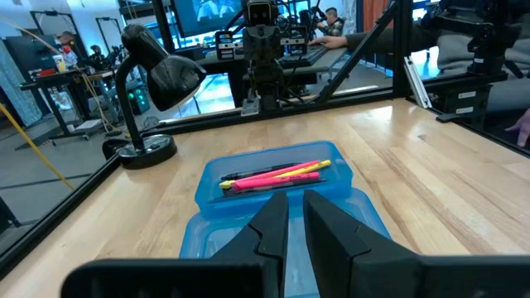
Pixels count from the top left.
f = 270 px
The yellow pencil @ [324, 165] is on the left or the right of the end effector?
Right.
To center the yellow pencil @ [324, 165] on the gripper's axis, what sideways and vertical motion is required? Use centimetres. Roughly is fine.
8 centimetres to the right, 11 centimetres down.
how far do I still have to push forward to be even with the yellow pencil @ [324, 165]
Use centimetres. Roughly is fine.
30 centimetres.
